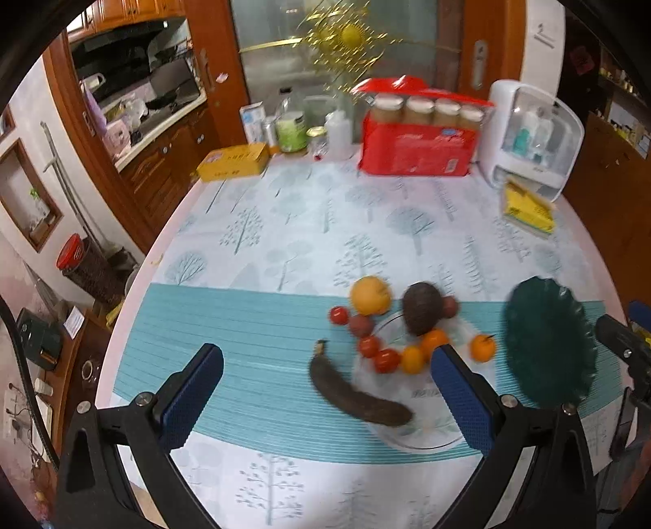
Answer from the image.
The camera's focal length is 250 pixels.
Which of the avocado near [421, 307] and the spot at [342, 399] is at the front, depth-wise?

Pretty sure it's the spot at [342, 399].

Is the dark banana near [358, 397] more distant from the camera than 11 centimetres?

Yep

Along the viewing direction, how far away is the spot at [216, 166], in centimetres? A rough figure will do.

55 centimetres or so.

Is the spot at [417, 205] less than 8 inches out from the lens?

Nope

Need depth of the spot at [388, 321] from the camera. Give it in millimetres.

Estimated at 330 millimetres.

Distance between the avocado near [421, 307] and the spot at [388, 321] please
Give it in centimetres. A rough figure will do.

About 6 centimetres, straight-line.

